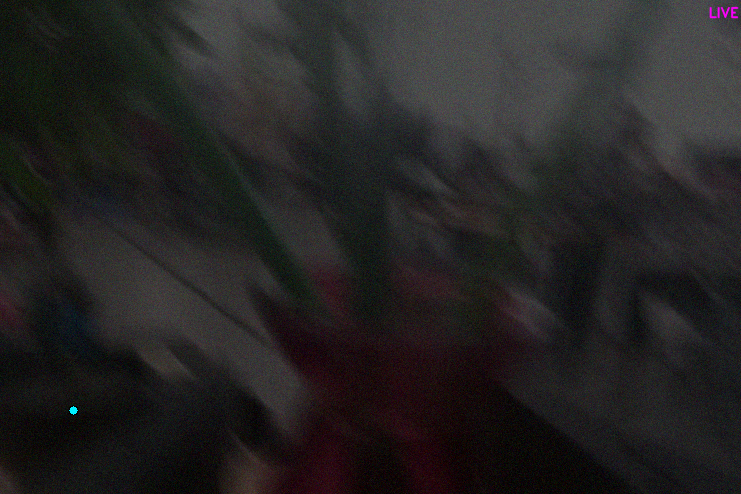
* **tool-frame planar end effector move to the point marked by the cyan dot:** 16.8 cm left, 14.5 cm down
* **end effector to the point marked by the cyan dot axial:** 22.0 cm
